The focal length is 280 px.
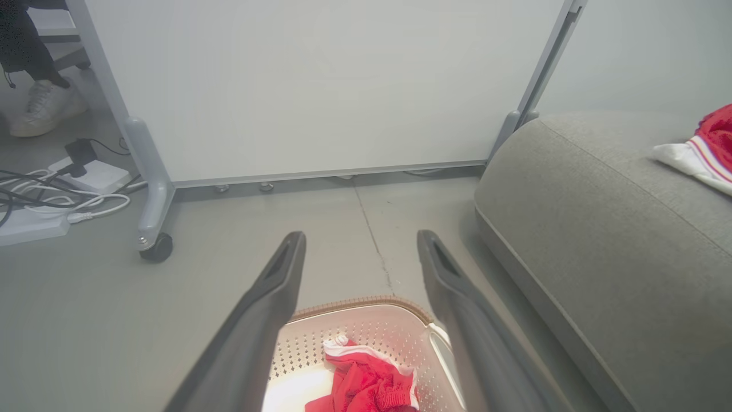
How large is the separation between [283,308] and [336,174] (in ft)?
2.394

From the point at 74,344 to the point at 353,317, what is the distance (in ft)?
1.592

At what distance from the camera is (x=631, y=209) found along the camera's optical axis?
0.356 metres

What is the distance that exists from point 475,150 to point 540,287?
51.7 centimetres

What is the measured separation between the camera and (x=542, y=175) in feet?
1.556

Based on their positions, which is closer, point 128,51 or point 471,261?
point 128,51

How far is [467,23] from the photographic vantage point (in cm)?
61.8

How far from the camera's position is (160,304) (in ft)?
1.704

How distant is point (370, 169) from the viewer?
32.60 inches

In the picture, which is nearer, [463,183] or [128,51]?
[128,51]

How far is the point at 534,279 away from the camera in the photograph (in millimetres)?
503

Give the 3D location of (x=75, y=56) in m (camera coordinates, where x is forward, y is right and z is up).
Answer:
(1.075, -1.173, 0.576)

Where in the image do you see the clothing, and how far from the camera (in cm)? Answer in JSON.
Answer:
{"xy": [366, 381], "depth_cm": 41.1}

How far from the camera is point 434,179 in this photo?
0.923 meters

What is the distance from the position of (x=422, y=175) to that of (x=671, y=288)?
2.200ft

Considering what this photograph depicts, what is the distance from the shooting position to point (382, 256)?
660 millimetres

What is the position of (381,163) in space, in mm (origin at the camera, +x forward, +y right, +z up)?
(824, 49, 99)

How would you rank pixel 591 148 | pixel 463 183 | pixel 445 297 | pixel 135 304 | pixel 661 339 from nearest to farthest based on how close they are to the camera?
pixel 445 297 → pixel 661 339 → pixel 591 148 → pixel 135 304 → pixel 463 183

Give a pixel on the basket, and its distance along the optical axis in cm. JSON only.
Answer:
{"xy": [361, 304], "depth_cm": 39.9}
